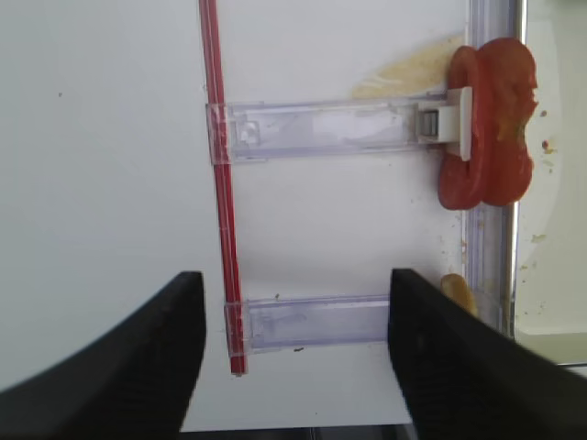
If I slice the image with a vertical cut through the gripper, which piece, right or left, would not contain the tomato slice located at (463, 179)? left
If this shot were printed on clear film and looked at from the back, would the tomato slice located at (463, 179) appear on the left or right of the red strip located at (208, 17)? left
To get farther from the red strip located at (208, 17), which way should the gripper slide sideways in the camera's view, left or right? right
